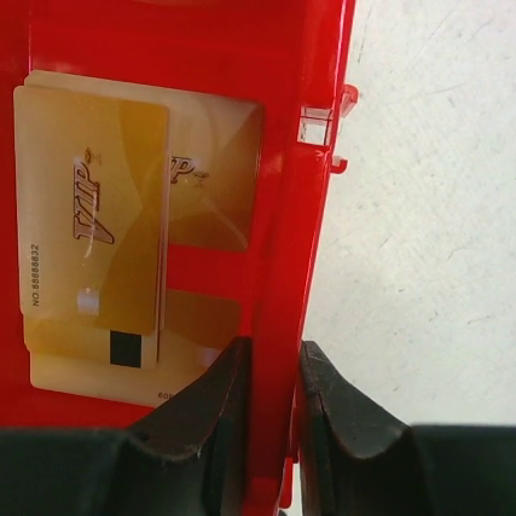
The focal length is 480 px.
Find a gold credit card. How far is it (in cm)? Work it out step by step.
Location: (93, 151)
Opposite edges: (91, 94), (96, 327)
Size in pixels = sqrt((96 - 91)^2 + (327 - 94)^2) = 233 px
Actual size: about 8.5 cm
Distance = focal length * actual size / size in pixels = 480 * 8.5 / 233 = 17.5 cm
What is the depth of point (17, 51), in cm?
15.7
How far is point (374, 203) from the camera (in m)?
0.26
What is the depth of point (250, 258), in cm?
17.7
